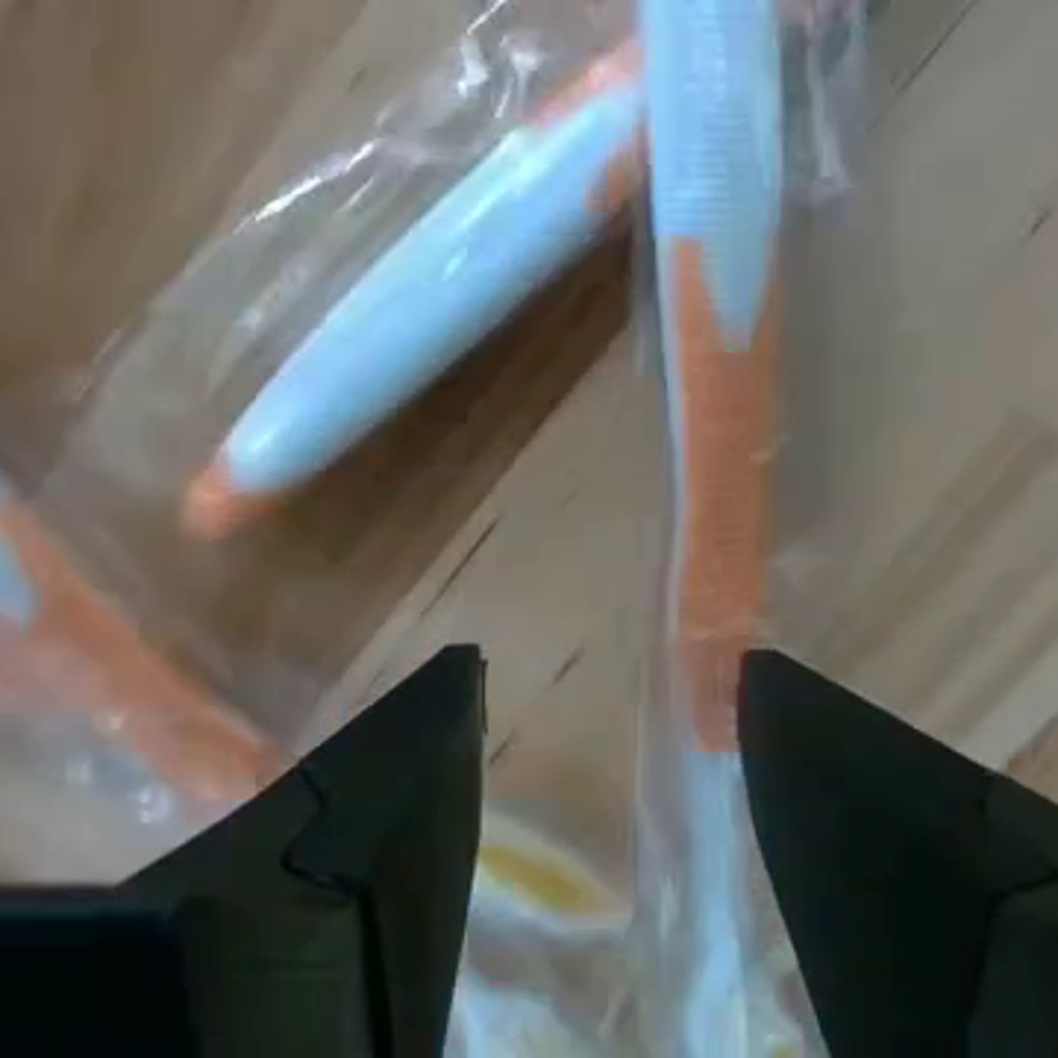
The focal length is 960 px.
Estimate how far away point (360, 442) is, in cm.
11.4
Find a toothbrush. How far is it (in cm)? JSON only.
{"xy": [518, 218], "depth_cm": 10.4}
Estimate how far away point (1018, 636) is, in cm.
13.2
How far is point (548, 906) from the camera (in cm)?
13.7
